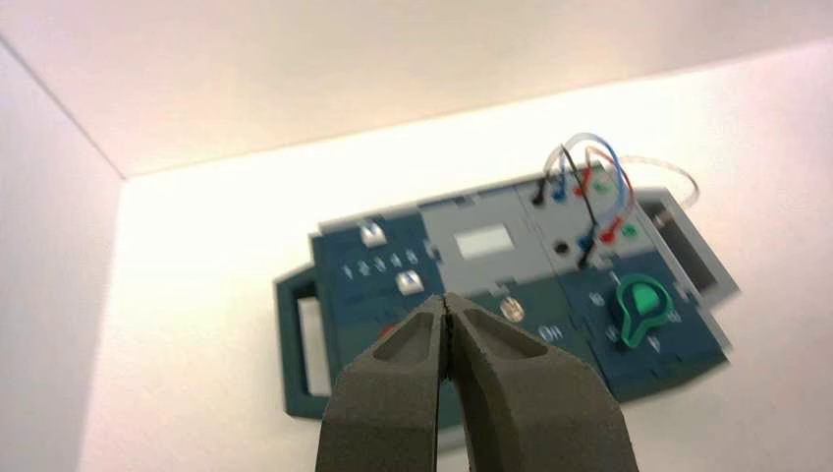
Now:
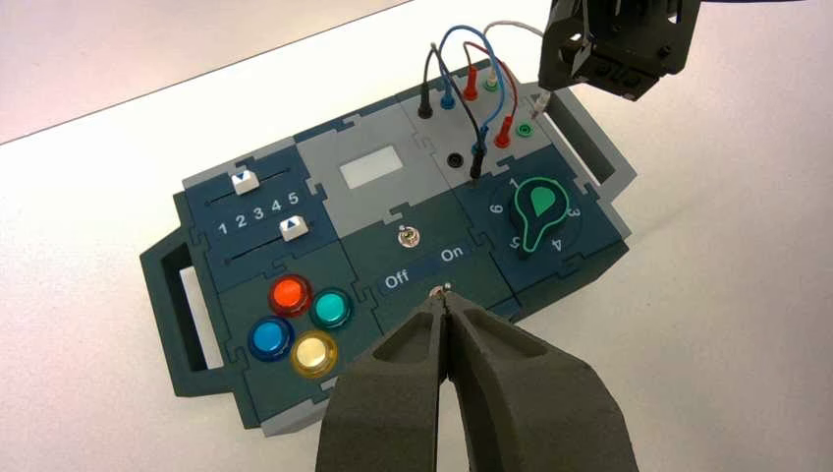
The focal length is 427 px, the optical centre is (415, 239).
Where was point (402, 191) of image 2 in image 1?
[509, 267]
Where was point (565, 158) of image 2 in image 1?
[667, 263]
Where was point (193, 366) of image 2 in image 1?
[303, 389]
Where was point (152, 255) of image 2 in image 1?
[285, 284]
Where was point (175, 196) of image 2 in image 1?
[309, 235]
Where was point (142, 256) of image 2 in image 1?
[276, 283]
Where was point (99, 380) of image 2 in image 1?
[207, 385]
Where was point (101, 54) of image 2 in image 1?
[269, 113]
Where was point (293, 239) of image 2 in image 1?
[407, 293]
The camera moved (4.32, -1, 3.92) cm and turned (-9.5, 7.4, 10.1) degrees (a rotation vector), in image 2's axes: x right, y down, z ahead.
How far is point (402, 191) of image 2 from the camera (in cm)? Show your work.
In image 1: (509, 267)
Lens distortion: small
Corrected for the turn = (509, 267) rotated by (9.5, -7.4, -10.1) degrees = (450, 185)
Shift in x = 450 − 402 = 48 px
Pixels from centre = 450 − 415 = 35 px
Depth = (focal length × move right − pixels from centre × move ahead) ÷ shift = (427 × 4.32 − 35 × 3.92) ÷ 48 = (1844.64 − 137.2) ÷ 48 = 1707.44 ÷ 48 = 35.6 cm
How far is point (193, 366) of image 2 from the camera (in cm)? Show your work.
In image 1: (303, 389)
Lens distortion: small
Corrected for the turn = (303, 389) rotated by (9.5, -7.4, -10.1) degrees = (271, 339)
Shift in x = 271 − 193 = 78 px
Pixels from centre = 271 − 415 = -144 px
Depth = (focal length × move right − pixels from centre × move ahead) ÷ shift = (427 × 4.32 − (-144) × 3.92) ÷ 78 = (1844.64 − (-564.48)) ÷ 78 = 2409.12 ÷ 78 = 30.9 cm
